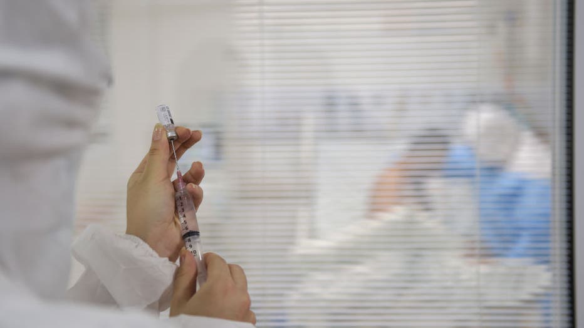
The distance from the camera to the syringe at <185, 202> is 59.9 centimetres.
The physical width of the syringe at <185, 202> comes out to 1.5 centimetres.
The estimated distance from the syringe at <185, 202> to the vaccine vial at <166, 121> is 8.4 centimetres.
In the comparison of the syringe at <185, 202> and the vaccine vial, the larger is the syringe.
